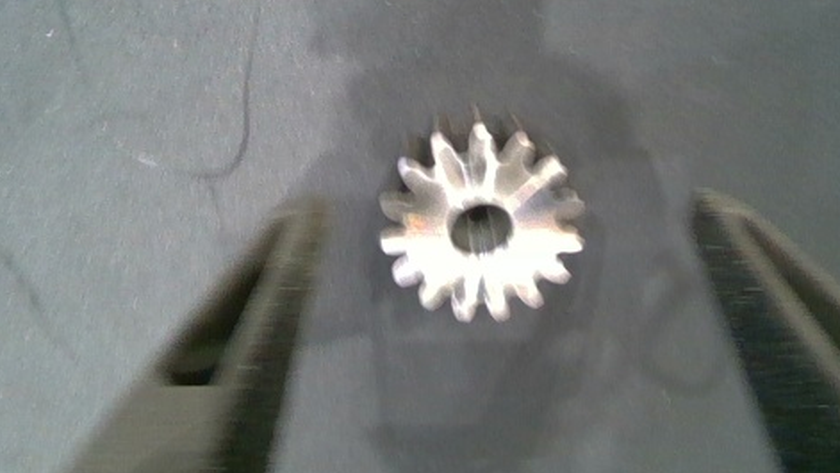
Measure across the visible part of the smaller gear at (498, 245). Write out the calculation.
Actual size ~ 4.1 cm
Edge pixels: (427, 168), (538, 287)
Size in pixels = sqrt((538 - 427)**2 + (287 - 168)**2) = 163 px
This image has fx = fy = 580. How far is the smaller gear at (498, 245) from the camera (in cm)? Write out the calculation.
Distance = focal length * actual size / size in pixels = 580 * 4.1 / 163 = 14.6 cm
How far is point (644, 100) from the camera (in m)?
0.16
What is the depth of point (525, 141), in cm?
13.2
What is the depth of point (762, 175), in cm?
16.8
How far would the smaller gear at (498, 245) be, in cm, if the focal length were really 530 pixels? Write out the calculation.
Distance = focal length * actual size / size in pixels = 530 * 4.1 / 163 = 13.3 cm
